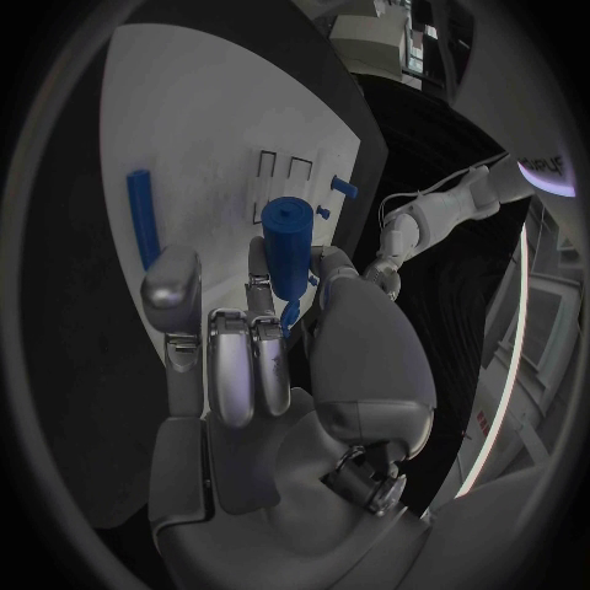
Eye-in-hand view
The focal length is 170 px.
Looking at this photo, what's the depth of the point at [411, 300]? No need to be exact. 86cm.
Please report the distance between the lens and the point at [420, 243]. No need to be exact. 34cm.
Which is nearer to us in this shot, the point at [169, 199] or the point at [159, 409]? The point at [169, 199].
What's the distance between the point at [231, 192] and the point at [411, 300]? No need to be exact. 108cm.
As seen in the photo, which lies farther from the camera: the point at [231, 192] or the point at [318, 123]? The point at [318, 123].
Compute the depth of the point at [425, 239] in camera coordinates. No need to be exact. 32cm.
